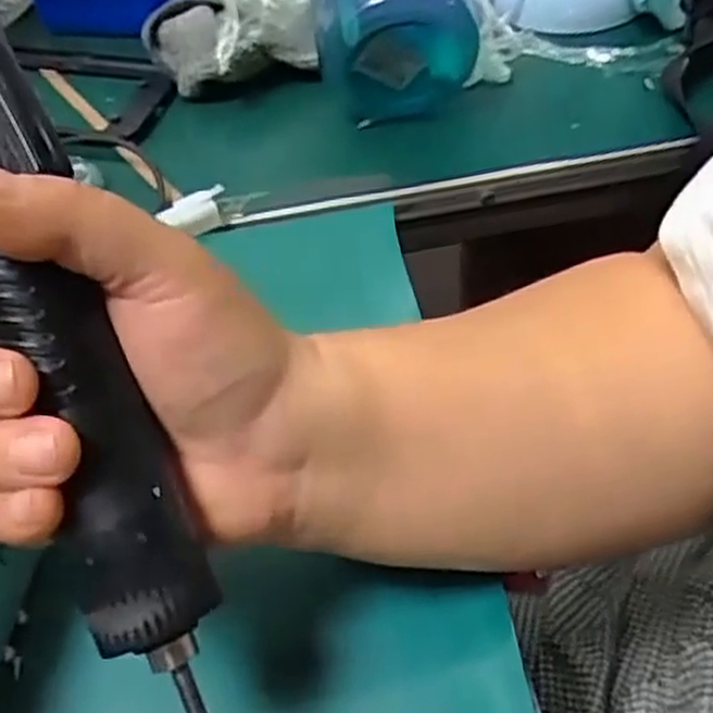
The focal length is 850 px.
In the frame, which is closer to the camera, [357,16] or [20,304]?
[20,304]

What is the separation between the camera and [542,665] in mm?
435

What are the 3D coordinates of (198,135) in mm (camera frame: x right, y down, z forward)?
(-94, -132, 499)

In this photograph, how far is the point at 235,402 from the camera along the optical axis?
0.758 ft

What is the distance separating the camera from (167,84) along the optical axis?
524mm

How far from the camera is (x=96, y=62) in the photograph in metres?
0.561

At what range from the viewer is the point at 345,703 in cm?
28.0

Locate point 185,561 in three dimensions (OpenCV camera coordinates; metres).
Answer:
(-0.044, 0.052, 0.218)

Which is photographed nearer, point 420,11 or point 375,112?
point 420,11

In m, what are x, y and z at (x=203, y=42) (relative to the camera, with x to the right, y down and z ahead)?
(-0.092, -0.188, 0.501)

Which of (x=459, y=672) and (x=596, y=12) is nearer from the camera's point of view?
(x=459, y=672)

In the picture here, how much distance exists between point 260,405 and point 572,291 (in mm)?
153

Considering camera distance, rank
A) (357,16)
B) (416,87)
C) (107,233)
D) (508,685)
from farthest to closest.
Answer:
(416,87), (357,16), (508,685), (107,233)

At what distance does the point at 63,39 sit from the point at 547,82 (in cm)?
33.0

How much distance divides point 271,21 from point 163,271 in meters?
0.339

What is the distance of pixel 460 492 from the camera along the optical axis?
0.259m

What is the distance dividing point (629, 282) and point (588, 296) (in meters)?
0.025

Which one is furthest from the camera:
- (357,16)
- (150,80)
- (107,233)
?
(150,80)

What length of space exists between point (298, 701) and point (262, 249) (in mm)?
248

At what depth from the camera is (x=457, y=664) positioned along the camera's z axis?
0.939ft

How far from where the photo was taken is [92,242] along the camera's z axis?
0.208 metres

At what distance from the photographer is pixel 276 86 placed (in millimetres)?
524

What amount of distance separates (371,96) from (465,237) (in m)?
0.099
